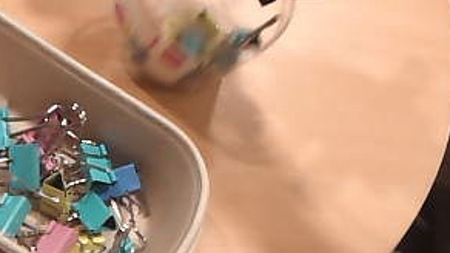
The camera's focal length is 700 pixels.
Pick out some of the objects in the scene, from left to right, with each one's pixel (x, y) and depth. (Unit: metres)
1. yellow binder clip: [54, 201]; 0.368 m
2. teal binder clip: [90, 148]; 0.387 m

